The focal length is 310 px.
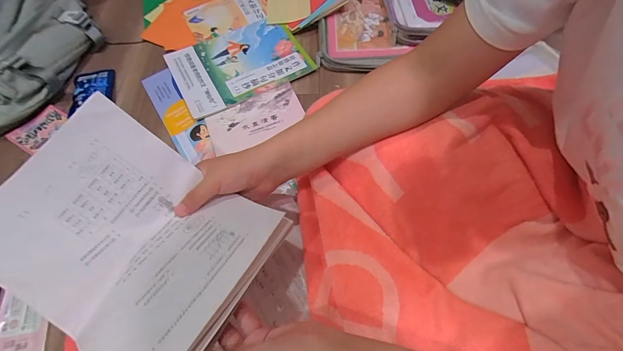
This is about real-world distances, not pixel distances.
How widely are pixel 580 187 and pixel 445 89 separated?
17.5 centimetres

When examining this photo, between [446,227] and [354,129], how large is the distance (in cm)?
16.3

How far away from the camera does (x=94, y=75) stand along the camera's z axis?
62.8 cm

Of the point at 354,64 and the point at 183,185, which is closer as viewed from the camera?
the point at 183,185

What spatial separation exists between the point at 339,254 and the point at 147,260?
0.21 metres

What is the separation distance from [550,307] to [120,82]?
775mm

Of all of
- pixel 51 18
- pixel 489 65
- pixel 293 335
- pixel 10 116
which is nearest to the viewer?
pixel 293 335

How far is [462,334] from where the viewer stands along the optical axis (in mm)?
298

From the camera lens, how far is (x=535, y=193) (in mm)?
351

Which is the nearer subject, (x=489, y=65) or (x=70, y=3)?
(x=489, y=65)

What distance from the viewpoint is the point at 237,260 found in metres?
0.29

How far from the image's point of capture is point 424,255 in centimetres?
37.6

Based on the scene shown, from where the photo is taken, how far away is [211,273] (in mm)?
292

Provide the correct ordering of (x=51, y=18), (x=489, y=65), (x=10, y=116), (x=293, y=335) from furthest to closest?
(x=51, y=18), (x=10, y=116), (x=489, y=65), (x=293, y=335)

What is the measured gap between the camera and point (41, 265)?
0.979 ft

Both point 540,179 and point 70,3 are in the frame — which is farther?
point 70,3

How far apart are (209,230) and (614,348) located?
14.73 inches

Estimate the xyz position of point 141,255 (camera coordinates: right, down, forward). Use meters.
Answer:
(-0.175, 0.082, 0.316)

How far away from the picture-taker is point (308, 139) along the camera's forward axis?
349mm

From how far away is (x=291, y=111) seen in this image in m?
0.57

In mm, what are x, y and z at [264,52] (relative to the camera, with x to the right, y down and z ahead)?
(-96, -253, 629)

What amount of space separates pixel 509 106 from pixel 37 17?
87.7cm

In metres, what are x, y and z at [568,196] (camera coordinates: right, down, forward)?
(0.276, 0.022, 0.331)
